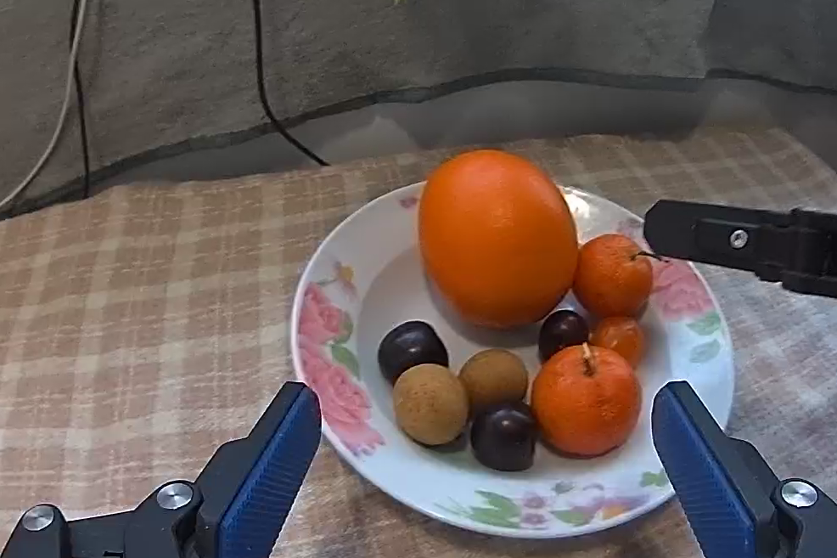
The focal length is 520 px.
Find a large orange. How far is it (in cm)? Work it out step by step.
Location: (497, 238)
Edges: (485, 149), (512, 328)
Size in pixels = √((512 - 485)² + (328 - 149)²) = 181 px
Actual size ≈ 7.3 cm
Distance from the camera = focal length × actual size / size in pixels = 520 × 7.3 / 181 = 21.0 cm
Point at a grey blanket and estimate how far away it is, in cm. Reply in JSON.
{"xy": [326, 24], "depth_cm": 27.4}
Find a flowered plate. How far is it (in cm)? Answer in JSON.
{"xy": [326, 355], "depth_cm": 18.2}
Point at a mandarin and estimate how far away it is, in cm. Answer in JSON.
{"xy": [611, 274], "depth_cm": 21.3}
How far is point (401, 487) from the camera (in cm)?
14.5
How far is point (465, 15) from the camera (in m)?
0.303
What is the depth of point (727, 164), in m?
0.382
